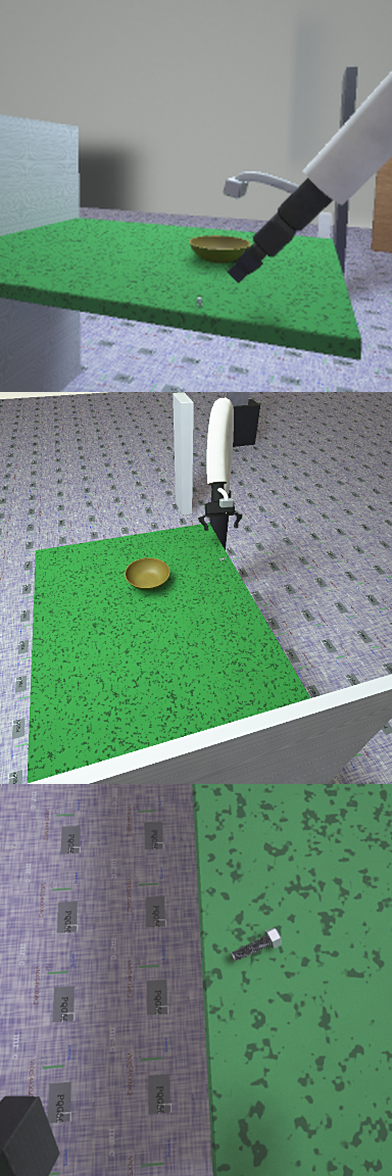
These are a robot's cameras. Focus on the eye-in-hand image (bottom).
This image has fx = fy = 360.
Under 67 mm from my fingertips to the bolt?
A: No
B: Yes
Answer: A
